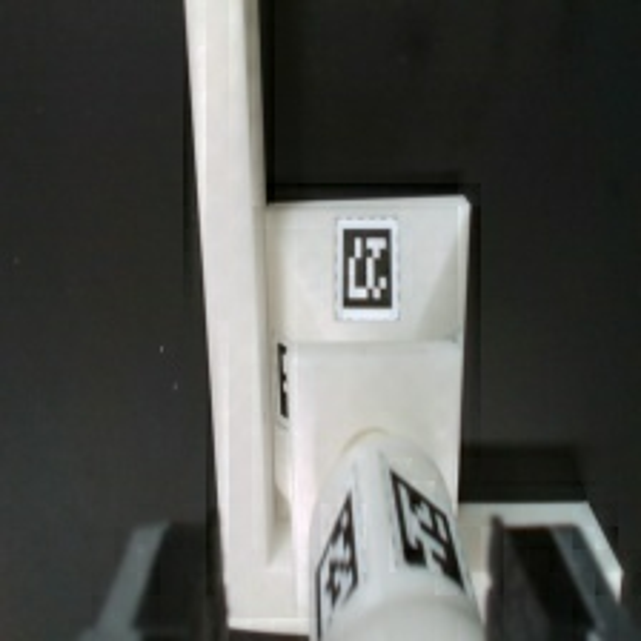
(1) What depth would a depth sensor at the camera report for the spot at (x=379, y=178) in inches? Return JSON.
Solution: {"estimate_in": 7.6}
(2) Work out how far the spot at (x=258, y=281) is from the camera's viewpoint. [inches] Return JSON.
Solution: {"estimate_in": 6.9}
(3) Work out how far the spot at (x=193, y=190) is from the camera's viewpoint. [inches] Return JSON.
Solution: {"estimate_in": 7.8}
